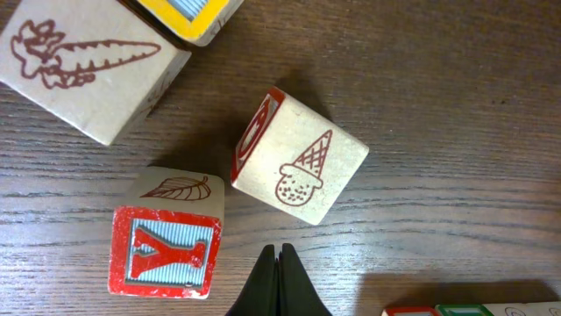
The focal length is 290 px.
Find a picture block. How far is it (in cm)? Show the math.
Pixel: (299, 158)
Opposite edges: (268, 203), (321, 117)
Span in the image = √((321 − 268)² + (203 − 117)²) = 101 px
Real span ≈ 2.9 cm
Distance = focal length × real span ÷ span in the image = 290 × 2.9 ÷ 101 = 8.3 cm
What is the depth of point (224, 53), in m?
0.10
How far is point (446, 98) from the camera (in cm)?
11.6
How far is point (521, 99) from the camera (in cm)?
12.2
